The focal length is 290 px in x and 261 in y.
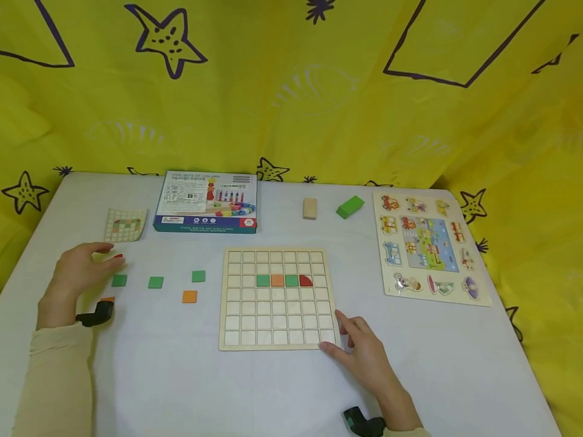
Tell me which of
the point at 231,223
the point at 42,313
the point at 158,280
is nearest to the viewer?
the point at 42,313

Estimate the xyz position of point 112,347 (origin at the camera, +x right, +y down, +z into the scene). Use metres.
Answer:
(-0.316, 0.253, 0.480)

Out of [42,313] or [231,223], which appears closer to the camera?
[42,313]

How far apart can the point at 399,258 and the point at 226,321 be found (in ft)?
1.30

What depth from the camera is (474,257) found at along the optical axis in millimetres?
681

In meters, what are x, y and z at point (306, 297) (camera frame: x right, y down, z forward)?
(0.029, 0.177, 0.579)

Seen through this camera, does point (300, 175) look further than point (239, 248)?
Yes

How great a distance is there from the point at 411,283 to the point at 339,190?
29.4 cm

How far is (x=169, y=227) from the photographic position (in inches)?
23.49

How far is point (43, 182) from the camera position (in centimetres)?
62.7

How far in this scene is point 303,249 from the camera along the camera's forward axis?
636 mm

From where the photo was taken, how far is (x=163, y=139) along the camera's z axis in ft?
1.87

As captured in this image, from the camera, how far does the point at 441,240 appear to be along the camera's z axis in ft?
2.29

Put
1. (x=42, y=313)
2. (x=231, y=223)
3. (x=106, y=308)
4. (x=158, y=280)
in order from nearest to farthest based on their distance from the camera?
(x=42, y=313) → (x=106, y=308) → (x=158, y=280) → (x=231, y=223)

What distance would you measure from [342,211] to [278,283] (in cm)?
24.7

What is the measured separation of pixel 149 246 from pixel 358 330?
1.485ft

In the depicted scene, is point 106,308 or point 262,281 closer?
point 106,308

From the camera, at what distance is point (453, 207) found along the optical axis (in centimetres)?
75.8

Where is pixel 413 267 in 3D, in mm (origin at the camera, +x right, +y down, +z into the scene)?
(263, 119, 646)

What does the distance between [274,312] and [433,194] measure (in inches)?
20.75

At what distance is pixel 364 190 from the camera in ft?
2.49

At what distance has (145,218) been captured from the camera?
62.3cm

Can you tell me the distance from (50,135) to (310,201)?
0.58m
